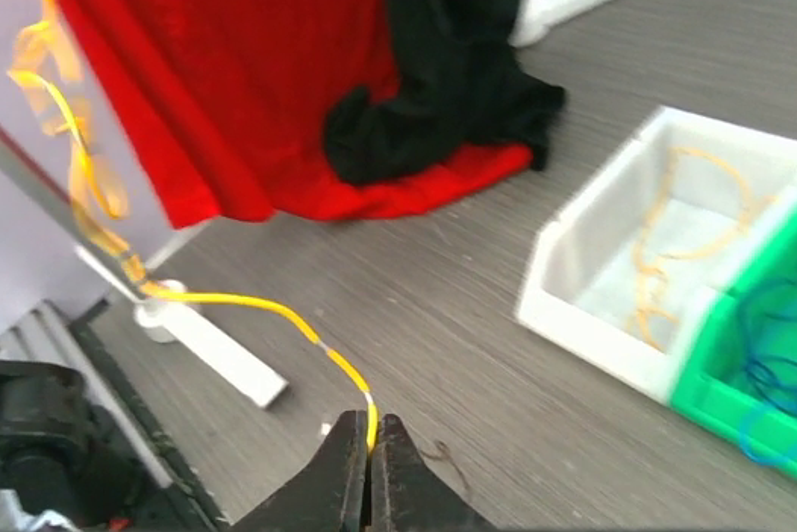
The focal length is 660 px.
Input: Estimate the physical length of the white bin from the picture. Measure in meters. Roughly is fine.
Output: 0.19 m.
Input: For the log: distance between the red garment at (225, 56) and the white bin at (743, 175), in meters? Roughly is fine.
Output: 0.38 m.
Input: Let me know the depth of the white bin. Measure in meters. Roughly is fine.
Output: 0.44 m.
